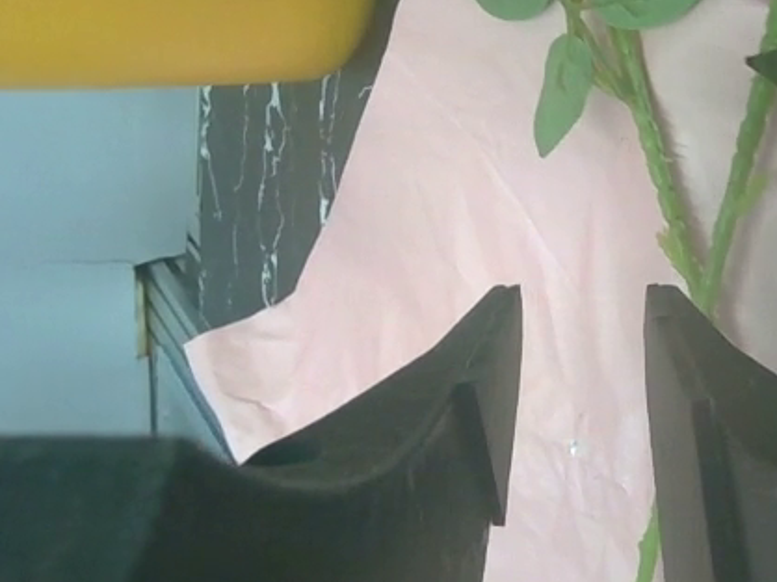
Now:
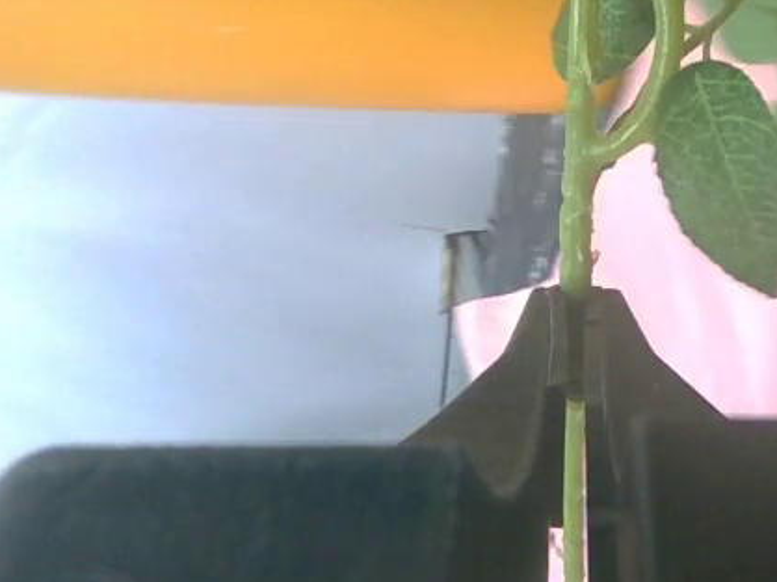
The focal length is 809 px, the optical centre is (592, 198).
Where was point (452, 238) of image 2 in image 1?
[143, 269]
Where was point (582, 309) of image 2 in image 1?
on the gripper
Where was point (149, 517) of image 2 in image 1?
on the gripper
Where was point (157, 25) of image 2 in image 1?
out of view
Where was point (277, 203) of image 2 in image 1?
out of view
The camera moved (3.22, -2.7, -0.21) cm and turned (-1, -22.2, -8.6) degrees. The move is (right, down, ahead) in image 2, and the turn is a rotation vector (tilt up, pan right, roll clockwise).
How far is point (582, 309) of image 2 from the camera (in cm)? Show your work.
Same point in image 1: it moves with the camera, so can't triangulate
Depth: about 12.5 cm
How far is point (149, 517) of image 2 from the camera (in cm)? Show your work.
Same point in image 1: it moves with the camera, so can't triangulate
Depth: about 3.1 cm
